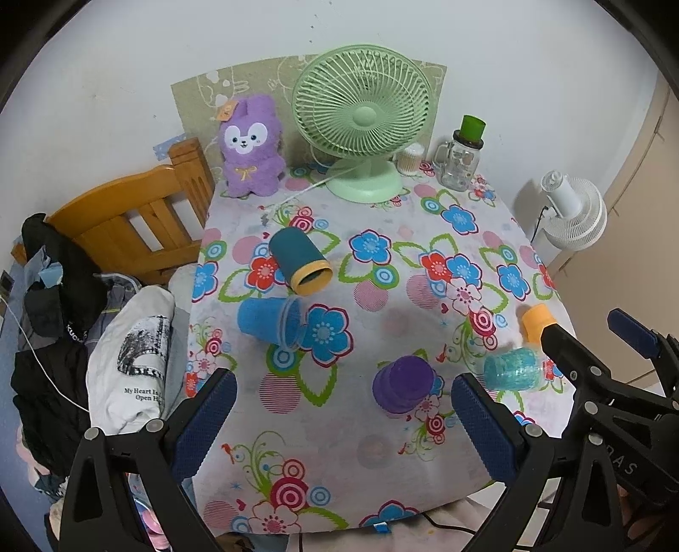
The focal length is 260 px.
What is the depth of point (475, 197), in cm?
55.4
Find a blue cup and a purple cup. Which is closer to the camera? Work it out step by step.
Blue cup: pixel (276, 321), depth ≈ 31.2 cm
Purple cup: pixel (404, 382), depth ≈ 26.6 cm
Depths: 26.6 < 31.2
Closer: purple cup
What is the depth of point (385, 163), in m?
0.565
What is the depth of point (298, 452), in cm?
29.3
